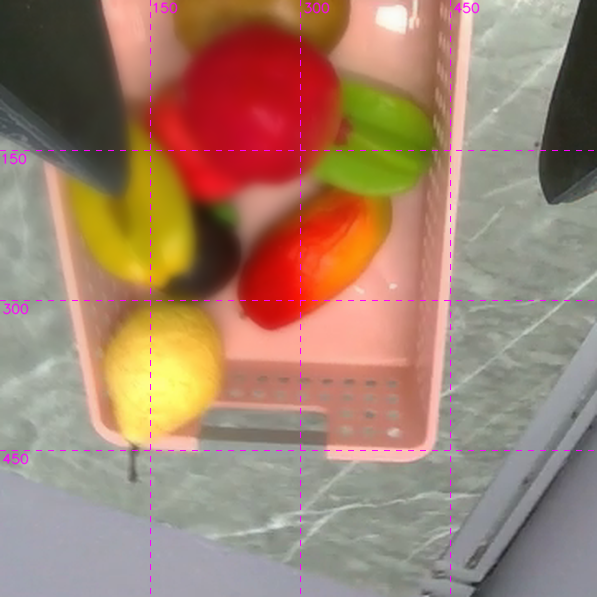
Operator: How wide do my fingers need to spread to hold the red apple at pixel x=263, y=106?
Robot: 7.2 cm
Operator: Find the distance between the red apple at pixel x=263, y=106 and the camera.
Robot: 31.0 cm
